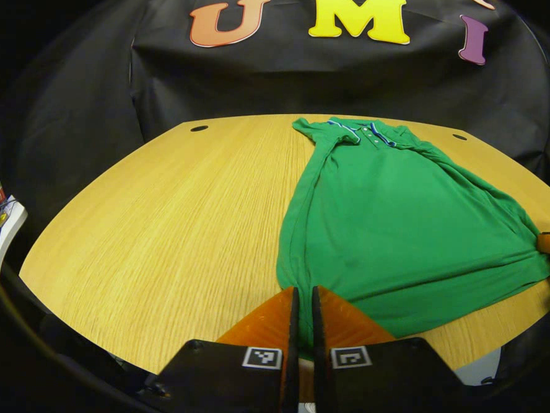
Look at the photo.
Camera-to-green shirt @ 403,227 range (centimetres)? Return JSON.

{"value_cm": 17.0}

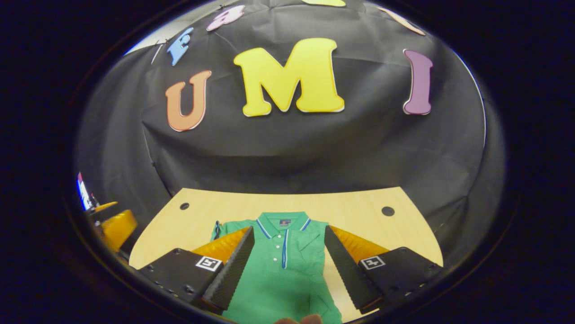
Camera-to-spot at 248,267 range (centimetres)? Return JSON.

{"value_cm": 27.1}

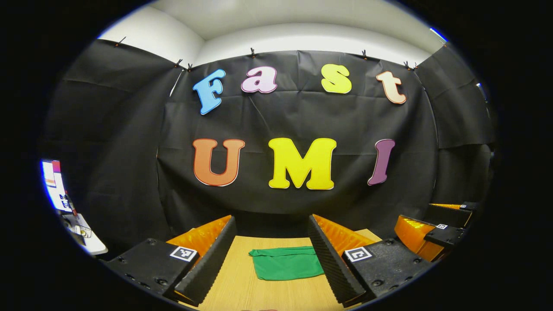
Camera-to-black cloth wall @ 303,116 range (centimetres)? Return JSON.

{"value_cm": 64.4}

